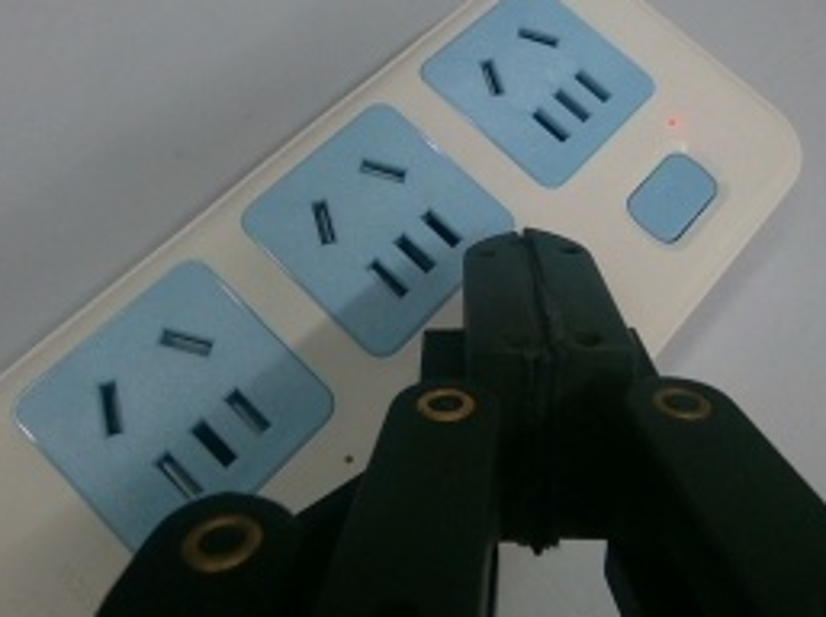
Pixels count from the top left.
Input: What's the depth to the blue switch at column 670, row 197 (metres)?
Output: 0.126 metres or so.
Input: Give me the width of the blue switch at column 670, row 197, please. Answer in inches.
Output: That'd be about 0.5 inches.
